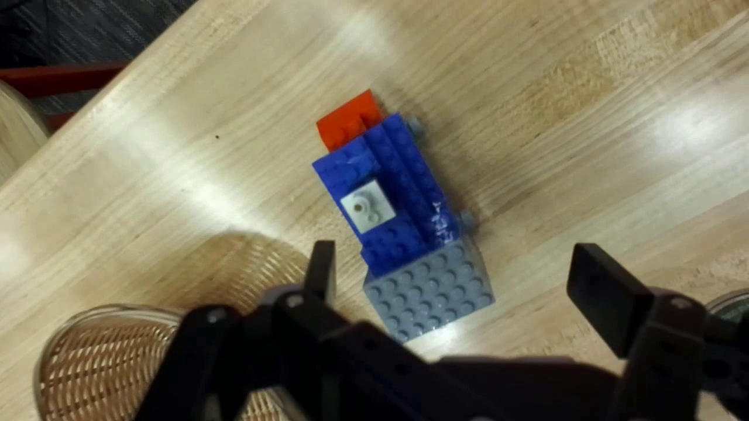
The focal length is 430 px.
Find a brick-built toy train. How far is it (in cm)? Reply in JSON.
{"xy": [404, 199], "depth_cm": 18.9}
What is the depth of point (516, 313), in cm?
24.7
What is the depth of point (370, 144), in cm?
18.6
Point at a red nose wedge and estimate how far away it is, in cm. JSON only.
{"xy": [350, 120], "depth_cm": 20.2}
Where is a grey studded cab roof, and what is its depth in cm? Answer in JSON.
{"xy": [430, 290], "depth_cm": 17.8}
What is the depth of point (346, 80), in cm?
22.1
